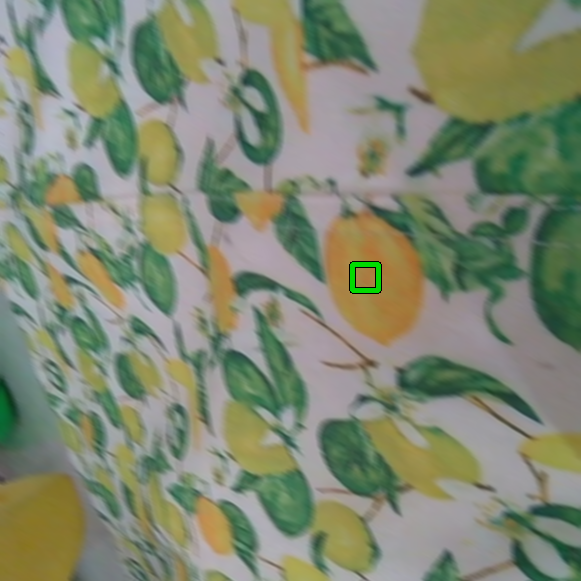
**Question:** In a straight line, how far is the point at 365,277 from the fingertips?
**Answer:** 4.4 centimetres

